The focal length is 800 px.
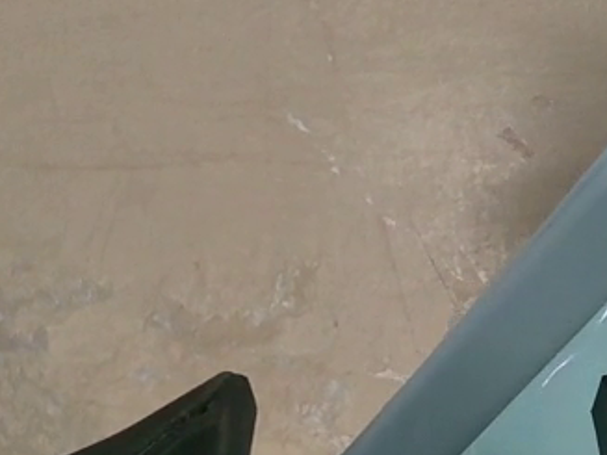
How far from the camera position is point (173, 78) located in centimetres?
28.5

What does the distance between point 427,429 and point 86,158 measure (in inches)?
8.80

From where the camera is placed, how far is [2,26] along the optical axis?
311 mm

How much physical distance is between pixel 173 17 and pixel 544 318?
0.695ft

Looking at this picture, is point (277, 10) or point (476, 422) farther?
point (277, 10)

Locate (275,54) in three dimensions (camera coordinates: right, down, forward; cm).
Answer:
(-0.8, -5.6, 26.8)

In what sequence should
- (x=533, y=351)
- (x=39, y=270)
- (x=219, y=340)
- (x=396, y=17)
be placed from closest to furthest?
(x=533, y=351) < (x=396, y=17) < (x=219, y=340) < (x=39, y=270)

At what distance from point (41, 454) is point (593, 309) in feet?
0.960

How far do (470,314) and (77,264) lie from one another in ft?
0.765

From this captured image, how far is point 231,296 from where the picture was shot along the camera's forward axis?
0.291 m

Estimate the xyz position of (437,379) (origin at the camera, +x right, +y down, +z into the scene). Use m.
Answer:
(0.018, 0.021, 0.108)

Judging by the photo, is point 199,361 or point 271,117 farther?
point 199,361

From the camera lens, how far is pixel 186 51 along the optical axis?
11.08 inches

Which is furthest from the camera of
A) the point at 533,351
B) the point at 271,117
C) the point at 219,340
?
the point at 219,340

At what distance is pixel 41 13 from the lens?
30.3 cm

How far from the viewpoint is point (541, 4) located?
22.8 centimetres

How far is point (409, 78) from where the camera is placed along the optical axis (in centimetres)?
25.0

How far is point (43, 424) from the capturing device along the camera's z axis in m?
0.338

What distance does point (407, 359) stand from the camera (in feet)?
0.874

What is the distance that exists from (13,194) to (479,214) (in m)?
0.176

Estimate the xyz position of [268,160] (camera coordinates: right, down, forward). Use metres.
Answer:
(-0.010, -0.022, 0.276)

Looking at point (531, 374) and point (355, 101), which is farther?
point (355, 101)

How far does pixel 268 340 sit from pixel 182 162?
68 mm
